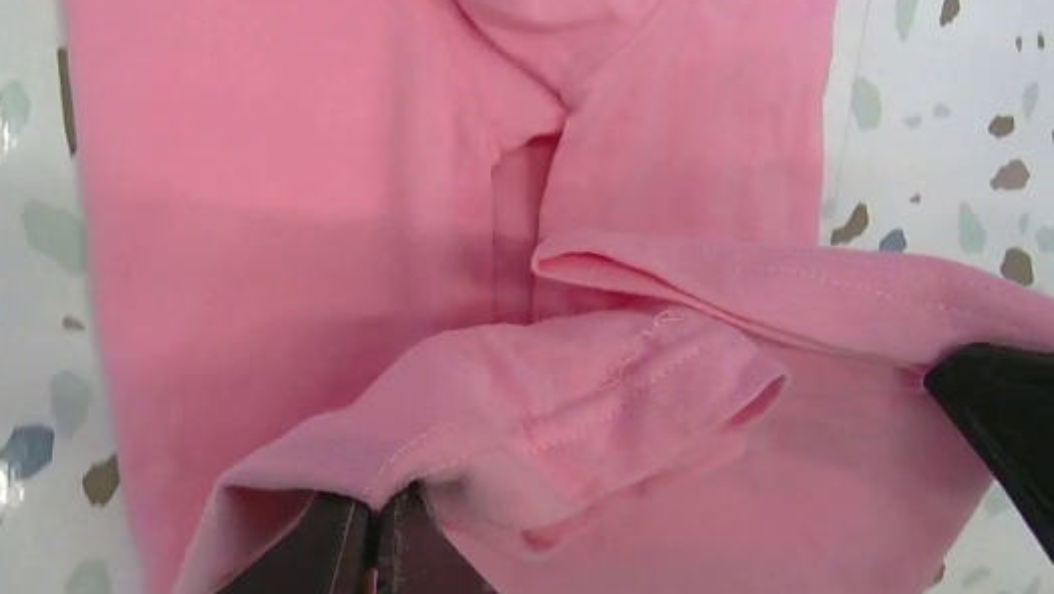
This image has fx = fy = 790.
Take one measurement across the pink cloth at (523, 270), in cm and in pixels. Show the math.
Actual span ≈ 20.4 cm
Endpoints: (93, 270), (968, 270)
Span in pixels = 968 - 93 = 875 px
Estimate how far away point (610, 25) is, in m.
0.209
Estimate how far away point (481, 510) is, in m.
0.145
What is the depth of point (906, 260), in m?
0.171
